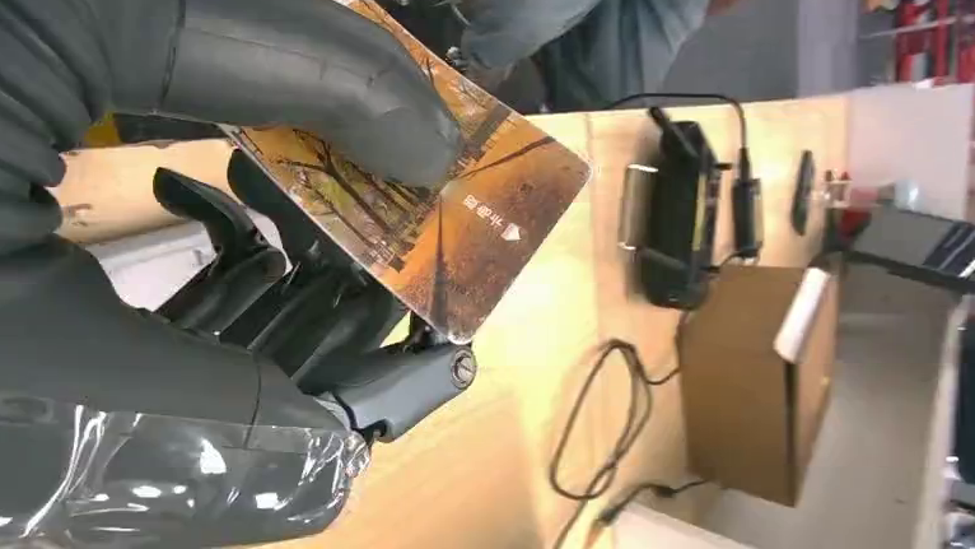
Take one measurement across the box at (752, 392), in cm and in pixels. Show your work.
Actual span ≈ 28.2 cm
Edge pixels: (741, 489), (767, 268)
Span in pixels = sqrt((767 - 741)^2 + (489 - 268)^2) = 223 px
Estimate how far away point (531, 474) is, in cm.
46.4
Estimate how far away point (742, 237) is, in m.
0.801
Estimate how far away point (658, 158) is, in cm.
58.8
